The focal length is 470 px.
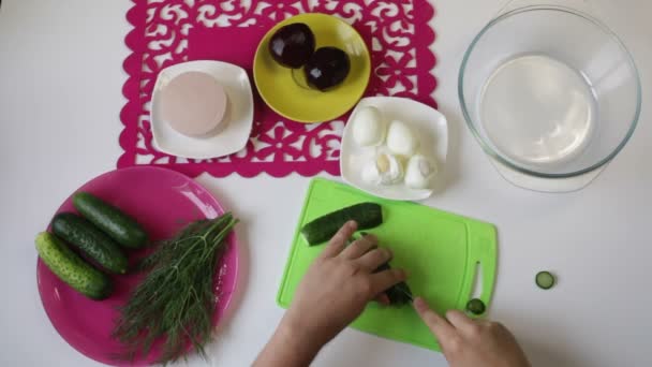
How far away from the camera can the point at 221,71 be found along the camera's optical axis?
95cm

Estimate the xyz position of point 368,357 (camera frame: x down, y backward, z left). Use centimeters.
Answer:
(32, -86, -8)

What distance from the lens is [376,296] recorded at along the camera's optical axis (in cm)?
82

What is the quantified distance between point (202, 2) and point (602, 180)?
883 millimetres

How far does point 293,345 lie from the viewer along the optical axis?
2.51ft

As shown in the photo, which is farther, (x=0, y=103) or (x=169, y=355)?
(x=0, y=103)

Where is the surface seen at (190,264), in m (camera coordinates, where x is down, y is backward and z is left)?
(0.15, -0.85, 0.24)

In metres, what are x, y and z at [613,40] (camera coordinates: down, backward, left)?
(-0.27, -0.89, -0.54)

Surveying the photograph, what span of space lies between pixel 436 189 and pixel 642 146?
1.34 ft

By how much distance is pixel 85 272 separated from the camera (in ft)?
2.79

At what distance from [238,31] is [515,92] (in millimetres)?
573

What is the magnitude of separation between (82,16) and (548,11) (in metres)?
0.96

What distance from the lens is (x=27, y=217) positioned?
3.08 feet

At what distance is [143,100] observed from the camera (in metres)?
0.97

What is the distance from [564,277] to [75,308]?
916 millimetres

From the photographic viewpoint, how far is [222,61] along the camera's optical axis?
3.15ft

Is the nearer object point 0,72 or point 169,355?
point 169,355

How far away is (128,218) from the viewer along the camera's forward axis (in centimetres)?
89

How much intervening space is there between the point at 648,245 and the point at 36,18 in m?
1.33

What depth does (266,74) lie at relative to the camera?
95 cm
